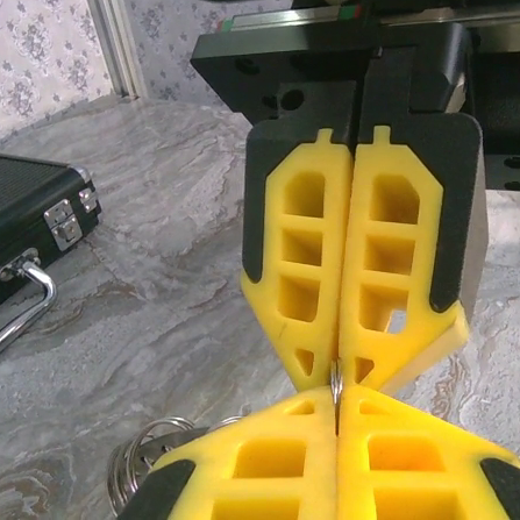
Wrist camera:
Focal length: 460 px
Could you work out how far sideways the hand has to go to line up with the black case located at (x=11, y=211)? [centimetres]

Should be 25.4 centimetres left.

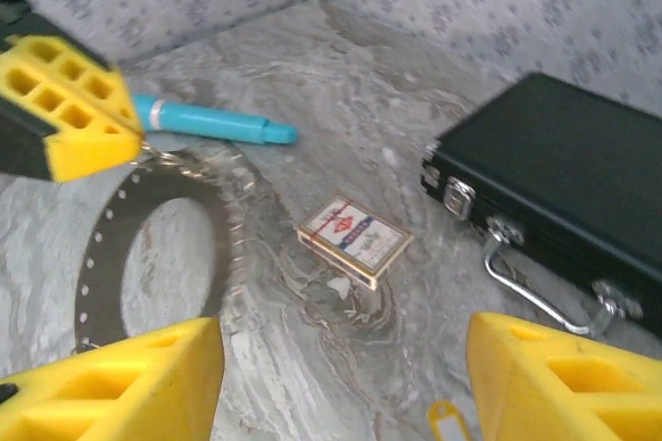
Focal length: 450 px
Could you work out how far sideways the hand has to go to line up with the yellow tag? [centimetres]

Should be 7.2 centimetres right.

